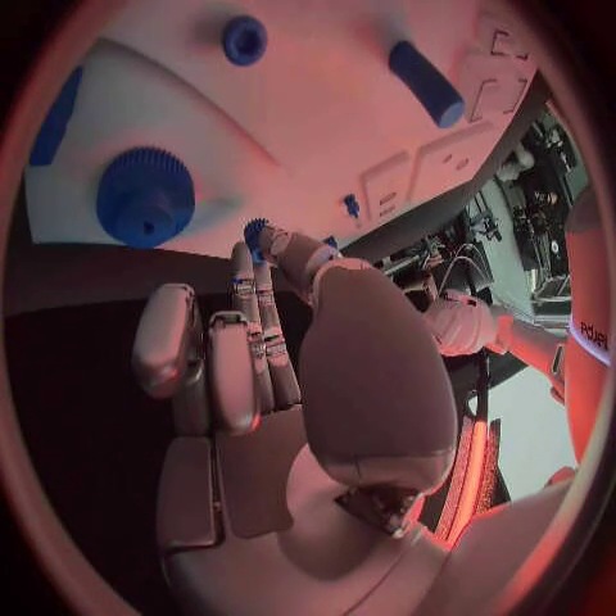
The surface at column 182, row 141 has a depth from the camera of 6.2cm.
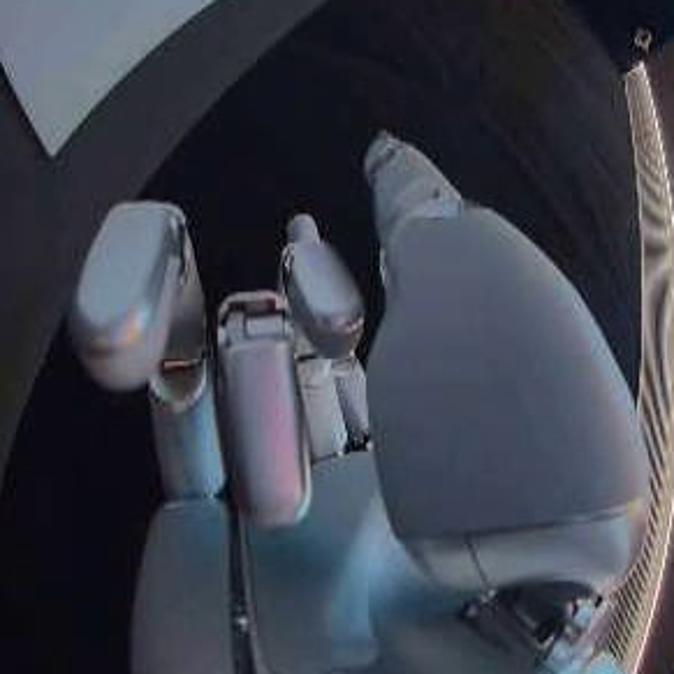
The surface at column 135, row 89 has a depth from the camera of 16.3cm.
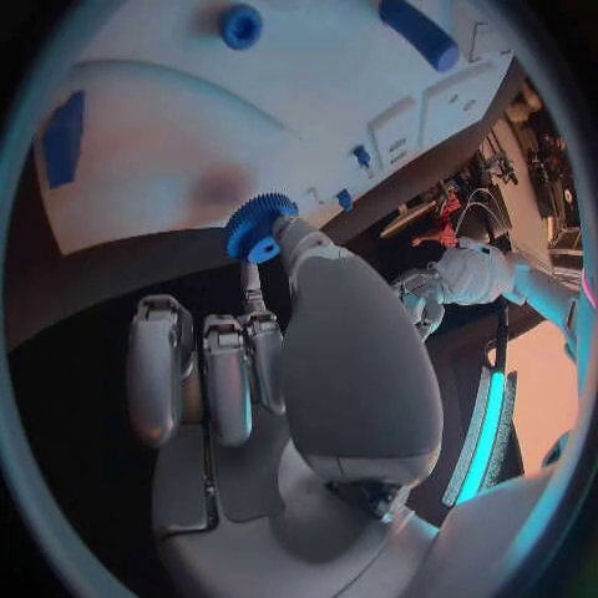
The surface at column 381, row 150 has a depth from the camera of 15.7cm.
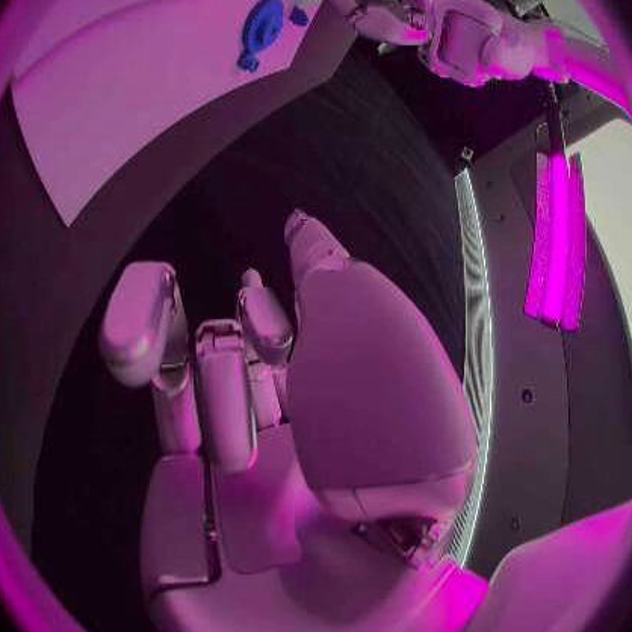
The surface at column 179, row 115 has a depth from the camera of 14.6cm.
